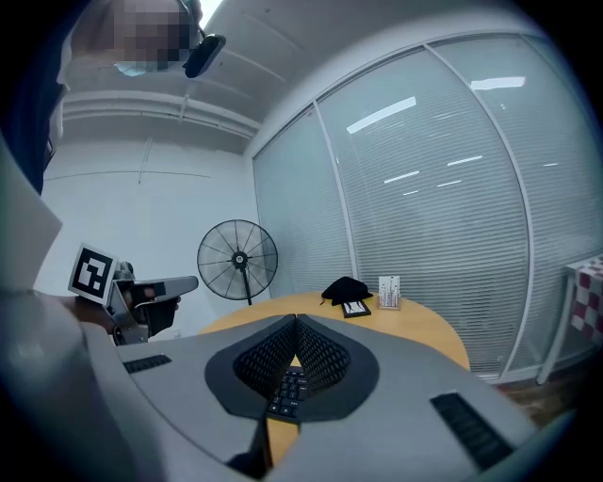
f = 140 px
camera to point [230, 258] distance pls
Give it in m. Just the number. 1.277
Of point [245, 185] and point [322, 152], which has the smaller depth? point [322, 152]
Depth to point [325, 224], please. Give it in m. Just the number. 1.062
I'd like to know how much farther point [185, 200] is than point [325, 246] from where the camera is. Give it in m. Just the number. 0.185
So how far away from us is point [357, 318] in this picture, in m? Just the number. 0.510
If you stretched a string from point [322, 152] straight to point [325, 224], how long would it be, in m? Just the number. 0.590
